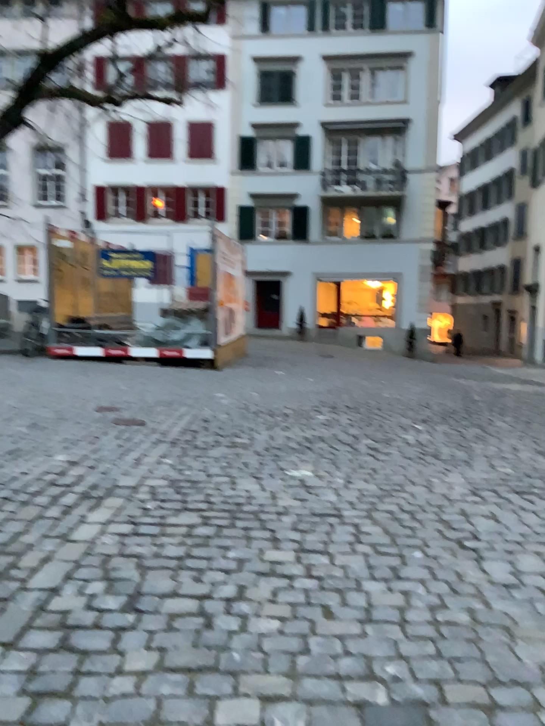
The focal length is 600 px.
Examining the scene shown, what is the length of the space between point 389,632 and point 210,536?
1.15 meters

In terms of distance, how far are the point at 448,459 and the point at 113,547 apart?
2.84 meters

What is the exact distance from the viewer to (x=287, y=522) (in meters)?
3.34

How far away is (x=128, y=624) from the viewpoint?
88.9 inches

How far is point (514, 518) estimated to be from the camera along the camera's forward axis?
3.55 metres

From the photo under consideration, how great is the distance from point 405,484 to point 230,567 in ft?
5.77

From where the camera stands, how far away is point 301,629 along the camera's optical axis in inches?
88.3

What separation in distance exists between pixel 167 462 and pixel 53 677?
2464 millimetres

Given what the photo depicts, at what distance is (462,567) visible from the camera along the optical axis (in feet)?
9.35

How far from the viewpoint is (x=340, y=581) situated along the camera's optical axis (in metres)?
2.66

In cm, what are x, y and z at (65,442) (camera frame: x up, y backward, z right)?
(-69, -467, -162)

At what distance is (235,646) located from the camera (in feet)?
6.95

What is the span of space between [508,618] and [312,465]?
87.7 inches

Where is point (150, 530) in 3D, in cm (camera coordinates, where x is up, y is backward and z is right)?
(-93, -315, -64)

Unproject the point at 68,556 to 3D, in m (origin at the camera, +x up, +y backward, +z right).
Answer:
(-0.95, -2.83, -0.96)

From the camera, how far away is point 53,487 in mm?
3719

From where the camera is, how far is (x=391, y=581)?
2.68 metres
